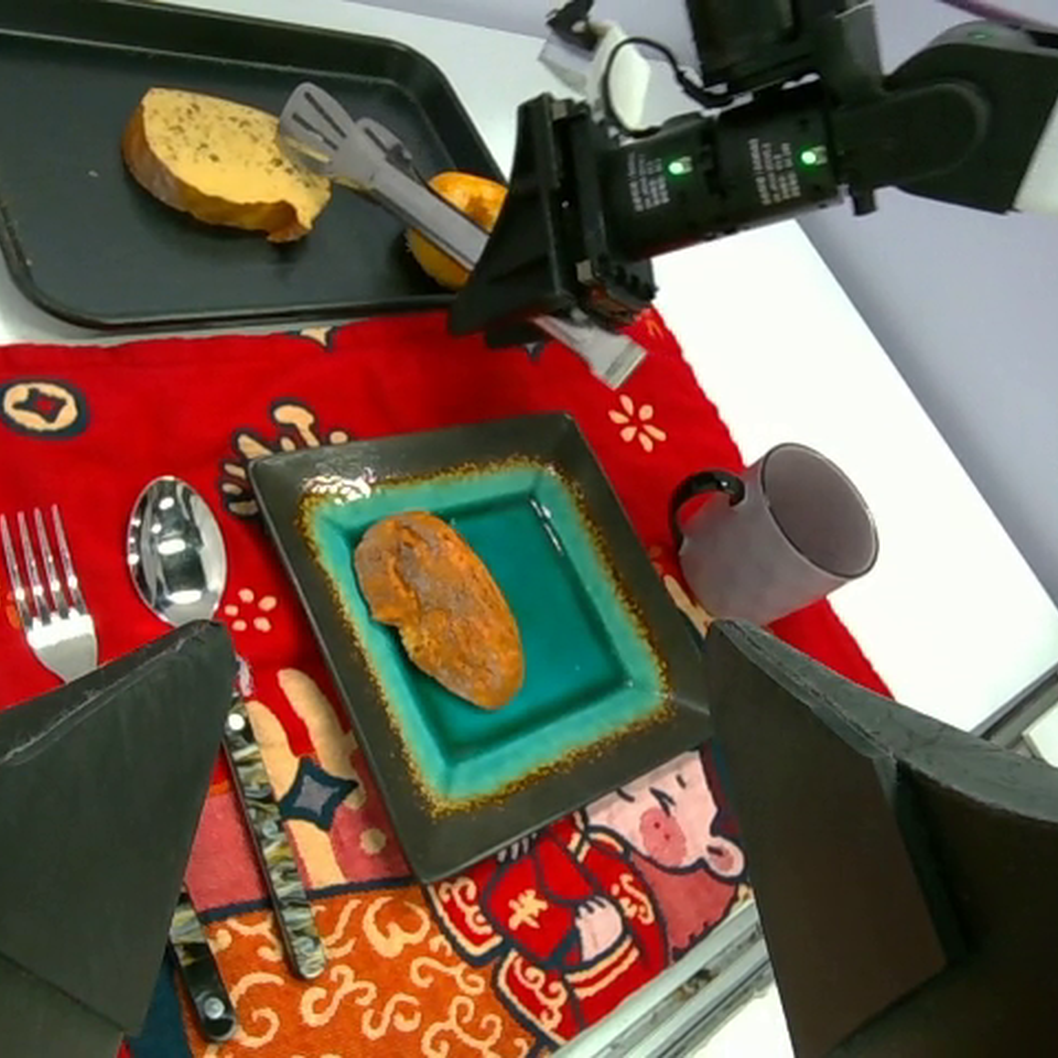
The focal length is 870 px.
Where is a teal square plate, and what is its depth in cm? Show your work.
Location: (611, 699)
Opposite edges: (419, 435), (577, 808)
Apparent size = √((577 − 419)² + (808 − 435)²) = 405 px
Actual size ≈ 20.4 cm
Distance = focal length × actual size / apparent size = 870 × 20.4 / 405 = 43.8 cm
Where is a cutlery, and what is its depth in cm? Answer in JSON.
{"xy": [175, 552], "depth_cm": 36.4}
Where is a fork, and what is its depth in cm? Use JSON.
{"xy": [58, 627], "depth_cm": 33.9}
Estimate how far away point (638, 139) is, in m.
0.42
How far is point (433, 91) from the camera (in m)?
0.64
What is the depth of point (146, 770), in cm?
11.2
